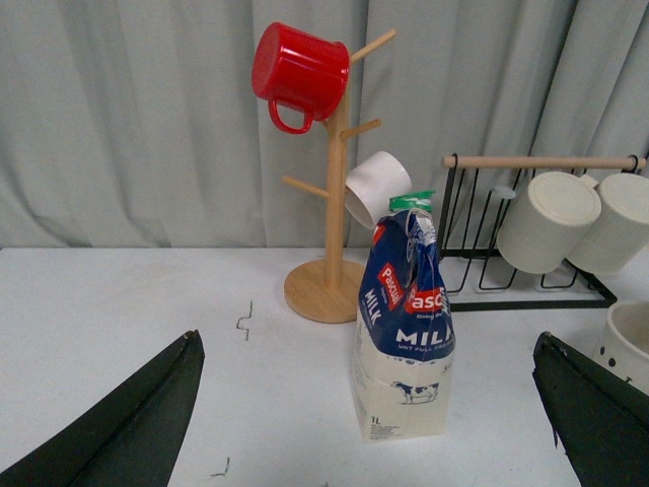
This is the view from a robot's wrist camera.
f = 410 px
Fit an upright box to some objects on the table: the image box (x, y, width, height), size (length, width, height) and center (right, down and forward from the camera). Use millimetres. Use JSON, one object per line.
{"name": "milk carton", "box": [351, 209, 104, 232], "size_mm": [94, 56, 207], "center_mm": [54, 78, 320]}

